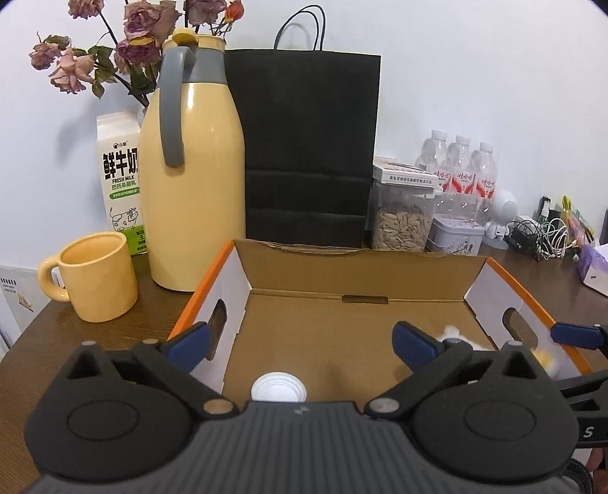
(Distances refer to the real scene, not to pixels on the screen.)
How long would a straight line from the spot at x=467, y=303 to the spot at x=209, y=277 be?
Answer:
32.7 centimeters.
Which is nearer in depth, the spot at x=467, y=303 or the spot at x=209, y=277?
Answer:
The spot at x=209, y=277.
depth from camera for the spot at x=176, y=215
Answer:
29.0 centimeters.
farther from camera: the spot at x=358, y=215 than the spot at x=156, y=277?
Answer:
Yep.
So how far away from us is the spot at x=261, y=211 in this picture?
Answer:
44.9 centimeters.
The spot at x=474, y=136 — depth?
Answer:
50.7 centimeters.
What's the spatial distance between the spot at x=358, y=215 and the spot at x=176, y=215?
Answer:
28.1 centimeters.
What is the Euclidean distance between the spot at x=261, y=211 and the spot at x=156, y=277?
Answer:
19.6 centimeters.
